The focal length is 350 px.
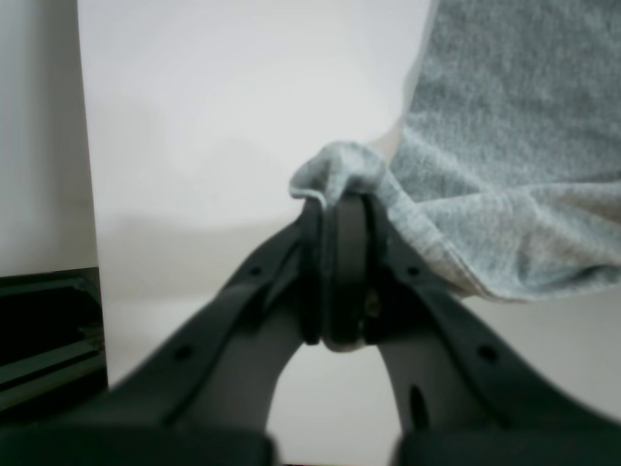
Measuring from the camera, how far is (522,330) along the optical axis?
195mm

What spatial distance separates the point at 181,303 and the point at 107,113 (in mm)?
164

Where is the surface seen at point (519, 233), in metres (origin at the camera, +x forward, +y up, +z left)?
(0.173, 0.000, -0.108)

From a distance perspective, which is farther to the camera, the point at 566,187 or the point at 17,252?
the point at 17,252

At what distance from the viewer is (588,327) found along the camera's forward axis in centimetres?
18.5

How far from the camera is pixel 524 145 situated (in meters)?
0.185

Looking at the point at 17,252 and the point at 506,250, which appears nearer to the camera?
the point at 506,250

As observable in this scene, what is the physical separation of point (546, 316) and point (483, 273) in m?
0.054

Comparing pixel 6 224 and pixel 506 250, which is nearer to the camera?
pixel 506 250

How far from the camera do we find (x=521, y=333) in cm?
19.5

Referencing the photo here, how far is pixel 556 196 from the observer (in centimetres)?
17.2

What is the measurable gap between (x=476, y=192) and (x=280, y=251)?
5.37 inches

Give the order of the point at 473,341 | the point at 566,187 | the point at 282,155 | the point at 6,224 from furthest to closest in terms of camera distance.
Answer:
the point at 6,224
the point at 282,155
the point at 566,187
the point at 473,341

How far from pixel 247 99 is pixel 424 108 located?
12.3cm

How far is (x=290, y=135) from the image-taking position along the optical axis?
24.2 centimetres

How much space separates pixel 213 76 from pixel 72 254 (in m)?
0.350

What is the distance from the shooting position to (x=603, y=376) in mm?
182

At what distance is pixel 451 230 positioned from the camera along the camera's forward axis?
18.1 cm

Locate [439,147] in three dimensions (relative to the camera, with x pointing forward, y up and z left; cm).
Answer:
(19.8, 4.9, -7.5)

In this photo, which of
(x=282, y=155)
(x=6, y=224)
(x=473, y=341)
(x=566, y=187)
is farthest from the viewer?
(x=6, y=224)

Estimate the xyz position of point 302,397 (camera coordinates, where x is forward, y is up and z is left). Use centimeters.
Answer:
(23.8, -11.1, 0.5)

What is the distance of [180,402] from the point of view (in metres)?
0.055

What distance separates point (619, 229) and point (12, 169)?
568 mm
